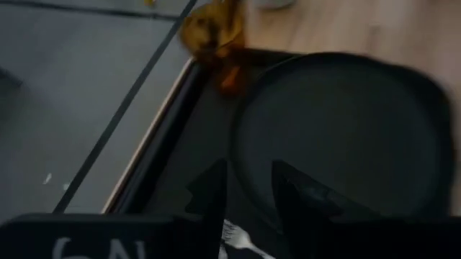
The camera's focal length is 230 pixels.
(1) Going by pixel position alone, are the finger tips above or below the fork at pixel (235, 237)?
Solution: In the image, the finger tips are above the fork at pixel (235, 237).
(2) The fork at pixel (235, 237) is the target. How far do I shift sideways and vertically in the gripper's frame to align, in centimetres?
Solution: Go 0.6 cm left and 16.2 cm down.
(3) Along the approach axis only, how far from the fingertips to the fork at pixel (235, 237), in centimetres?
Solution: The fork at pixel (235, 237): 12.6 cm.
